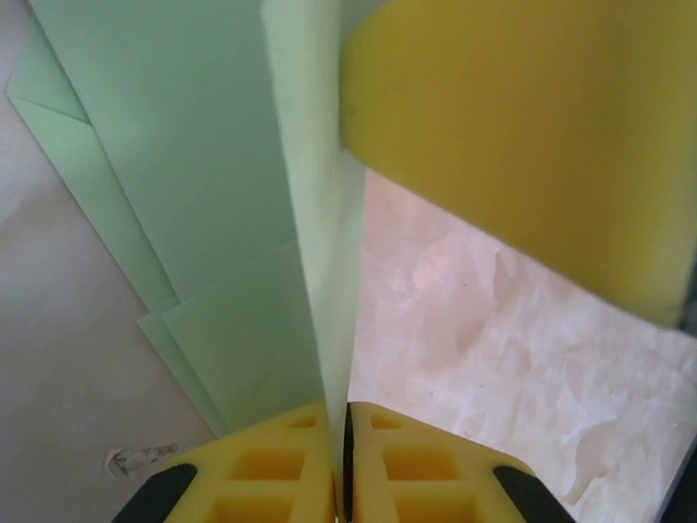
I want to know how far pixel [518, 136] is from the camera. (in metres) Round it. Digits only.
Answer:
0.04
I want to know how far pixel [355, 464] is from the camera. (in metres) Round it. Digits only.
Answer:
0.06
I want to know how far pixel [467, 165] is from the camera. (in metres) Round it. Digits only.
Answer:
0.04
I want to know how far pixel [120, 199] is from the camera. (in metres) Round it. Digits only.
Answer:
0.08
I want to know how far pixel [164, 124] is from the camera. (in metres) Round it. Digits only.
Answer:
0.08
